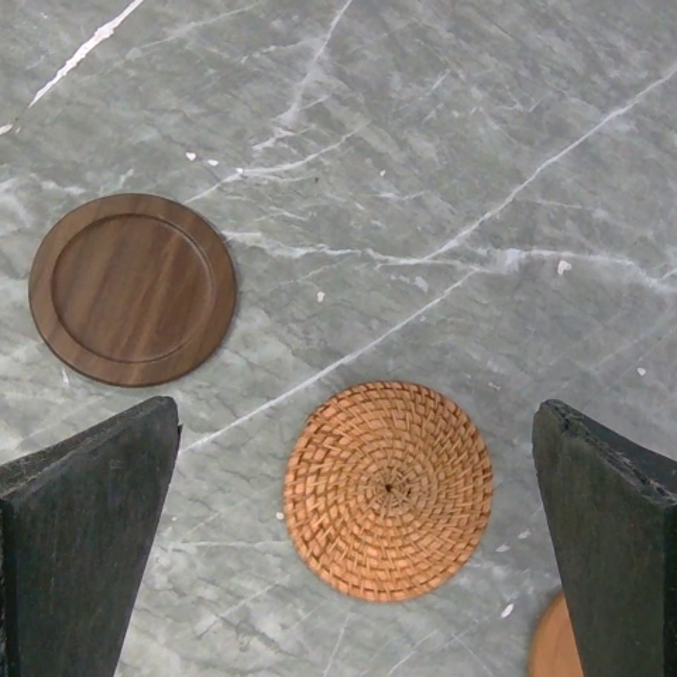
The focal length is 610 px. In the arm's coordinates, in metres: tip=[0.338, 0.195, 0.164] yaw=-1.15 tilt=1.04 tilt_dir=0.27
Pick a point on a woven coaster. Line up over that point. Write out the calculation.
Woven coaster: at (389, 464)
Where the gripper would land: (289, 421)
Offset right in the picture ≈ 0.048 m
Offset up in the picture ≈ -0.022 m
Picture right, in the arm's axes = (cos(yaw), sin(yaw)) = (cos(-1.15), sin(-1.15)) = (0.408, -0.913)
Picture up, in the arm's axes = (-sin(yaw), cos(yaw)) = (0.913, 0.408)
Move = offset right · picture right + offset up · picture up = 0.048 · (0.408, -0.913) + (-0.022) · (0.913, 0.408) = (-0.001, -0.053) m
New position = tip + move = (0.338, 0.195) + (-0.001, -0.053) = (0.337, 0.142) m
Length of the move = √((-0.001)² + (-0.053)²) = 0.053 m
Lined up already (within 0.02 m)? 0.053 ≥ 0.02, so no
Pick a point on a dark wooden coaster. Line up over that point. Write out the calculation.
Dark wooden coaster: at (131, 271)
Where the gripper would land: (289, 421)
Offset right in the picture ≈ -0.075 m
Offset up in the picture ≈ 0.068 m
Picture right, in the arm's axes = (cos(yaw), sin(yaw)) = (cos(-1.15), sin(-1.15)) = (0.408, -0.913)
Picture up, in the arm's axes = (-sin(yaw), cos(yaw)) = (0.913, 0.408)
Move = offset right · picture right + offset up · picture up = -0.075 · (0.408, -0.913) + 0.068 · (0.913, 0.408) = (0.031, 0.096) m
New position = tip + move = (0.338, 0.195) + (0.031, 0.096) = (0.369, 0.291) m
Length of the move = √(0.031² + 0.096²) = 0.101 m
Lined up already (within 0.02 m)? 0.101 ≥ 0.02, so no
